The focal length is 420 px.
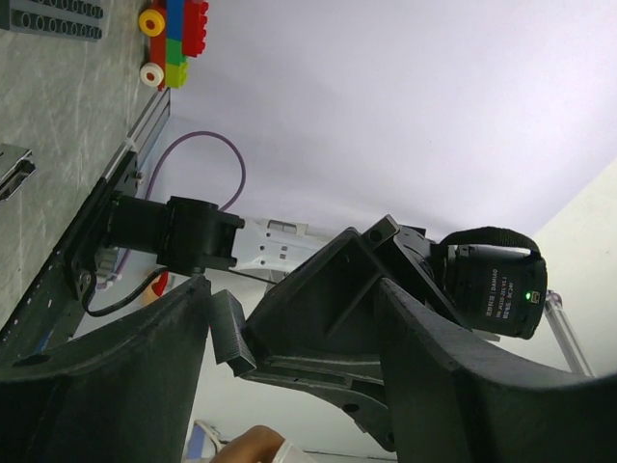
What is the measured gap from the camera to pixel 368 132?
0.750 m

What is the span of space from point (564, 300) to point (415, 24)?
0.988 m

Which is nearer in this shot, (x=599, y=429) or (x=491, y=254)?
(x=599, y=429)

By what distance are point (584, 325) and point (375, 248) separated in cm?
142.2

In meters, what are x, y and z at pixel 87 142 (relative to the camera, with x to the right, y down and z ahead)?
(-0.218, -0.088, 0.409)

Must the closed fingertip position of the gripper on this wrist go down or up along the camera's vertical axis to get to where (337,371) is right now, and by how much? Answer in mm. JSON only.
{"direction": "down", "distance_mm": 33}

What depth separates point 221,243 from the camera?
48.5 cm

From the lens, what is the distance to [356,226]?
91.7 cm

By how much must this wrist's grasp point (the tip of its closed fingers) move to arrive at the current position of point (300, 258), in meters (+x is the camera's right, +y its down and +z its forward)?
(-0.004, 0.016, 0.378)

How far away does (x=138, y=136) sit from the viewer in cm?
56.9

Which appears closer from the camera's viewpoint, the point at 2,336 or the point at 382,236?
the point at 382,236

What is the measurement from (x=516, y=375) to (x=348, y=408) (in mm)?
141

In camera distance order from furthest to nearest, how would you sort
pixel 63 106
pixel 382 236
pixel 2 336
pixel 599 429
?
pixel 63 106 → pixel 2 336 → pixel 382 236 → pixel 599 429

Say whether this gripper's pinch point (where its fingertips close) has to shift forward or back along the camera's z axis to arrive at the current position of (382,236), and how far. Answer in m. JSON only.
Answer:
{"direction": "forward", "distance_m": 0.051}

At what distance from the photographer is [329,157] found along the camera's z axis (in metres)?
0.785

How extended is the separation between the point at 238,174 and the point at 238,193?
4.2 centimetres

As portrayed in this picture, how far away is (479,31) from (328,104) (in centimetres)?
25.6

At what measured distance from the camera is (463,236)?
11.74 inches

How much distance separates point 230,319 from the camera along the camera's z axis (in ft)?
0.433

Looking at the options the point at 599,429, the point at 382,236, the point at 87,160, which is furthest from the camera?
the point at 87,160

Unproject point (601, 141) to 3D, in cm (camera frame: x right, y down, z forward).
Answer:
(56.0, -17.2, 79.0)

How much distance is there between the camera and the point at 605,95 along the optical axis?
0.722 m

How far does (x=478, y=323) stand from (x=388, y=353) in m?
0.172

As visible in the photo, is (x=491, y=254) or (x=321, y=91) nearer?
(x=491, y=254)

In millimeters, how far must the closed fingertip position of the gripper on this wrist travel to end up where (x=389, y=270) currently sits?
66

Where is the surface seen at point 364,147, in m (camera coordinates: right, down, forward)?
(0.105, -0.156, 0.773)

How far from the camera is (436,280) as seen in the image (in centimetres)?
28.1
